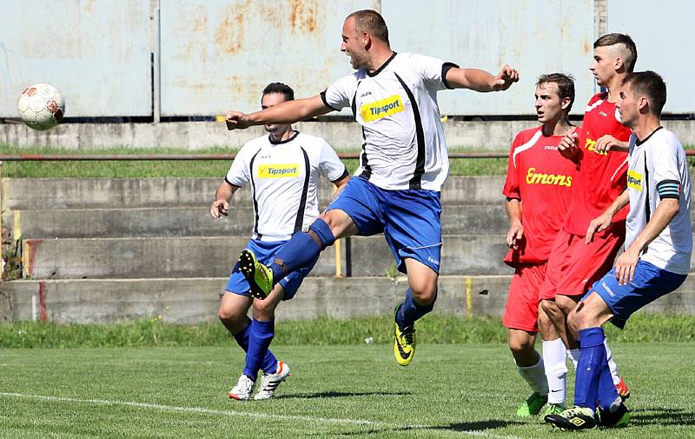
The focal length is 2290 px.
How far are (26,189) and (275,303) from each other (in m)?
20.8

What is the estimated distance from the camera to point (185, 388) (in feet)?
62.9

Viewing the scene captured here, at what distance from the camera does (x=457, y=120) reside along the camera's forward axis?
45969 millimetres

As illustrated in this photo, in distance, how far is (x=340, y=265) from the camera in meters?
35.0

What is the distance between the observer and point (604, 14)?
46.8m

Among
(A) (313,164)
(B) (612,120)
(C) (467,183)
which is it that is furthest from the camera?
(C) (467,183)

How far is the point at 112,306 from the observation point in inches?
1331

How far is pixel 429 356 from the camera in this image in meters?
27.2

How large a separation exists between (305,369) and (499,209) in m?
13.9

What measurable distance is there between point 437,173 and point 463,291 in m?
18.5

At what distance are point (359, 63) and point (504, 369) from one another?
846cm

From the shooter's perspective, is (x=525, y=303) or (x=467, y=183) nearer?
(x=525, y=303)

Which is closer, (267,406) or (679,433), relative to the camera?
(679,433)

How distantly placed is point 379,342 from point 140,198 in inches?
333

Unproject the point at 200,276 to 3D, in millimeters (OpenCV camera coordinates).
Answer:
(-2299, 882, 35687)

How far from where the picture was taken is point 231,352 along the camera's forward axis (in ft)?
96.4

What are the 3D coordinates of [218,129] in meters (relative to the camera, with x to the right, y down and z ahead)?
(-2.52, -1.77, 44.72)

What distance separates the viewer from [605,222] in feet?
46.6

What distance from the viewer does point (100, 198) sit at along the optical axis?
39344 millimetres

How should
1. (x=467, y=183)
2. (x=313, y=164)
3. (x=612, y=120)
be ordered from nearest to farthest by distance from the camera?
(x=612, y=120) → (x=313, y=164) → (x=467, y=183)

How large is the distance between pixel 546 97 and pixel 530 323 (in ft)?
5.15

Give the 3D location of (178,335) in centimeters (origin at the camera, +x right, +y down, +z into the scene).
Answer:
(-242, 167, 3278)
